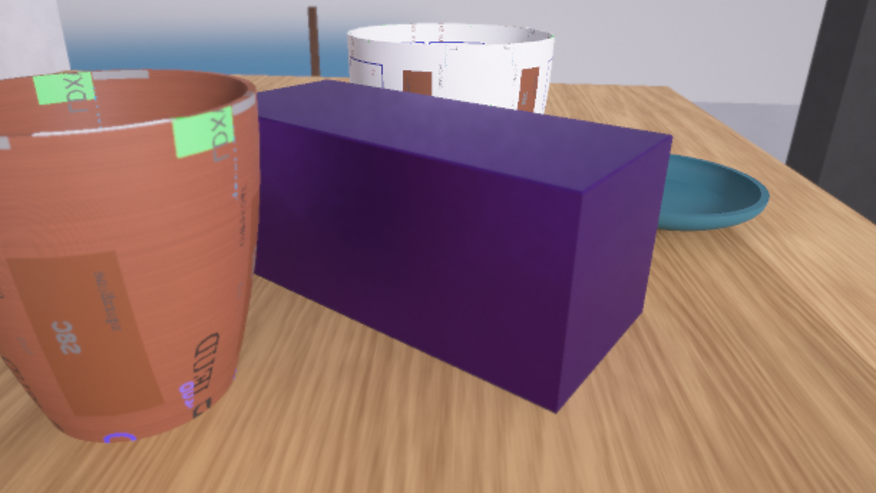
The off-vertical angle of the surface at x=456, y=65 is 0°.
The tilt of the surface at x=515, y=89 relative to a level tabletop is 88°.
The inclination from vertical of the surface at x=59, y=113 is 3°.
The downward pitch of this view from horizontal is 25°.
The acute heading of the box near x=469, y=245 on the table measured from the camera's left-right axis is 36°.
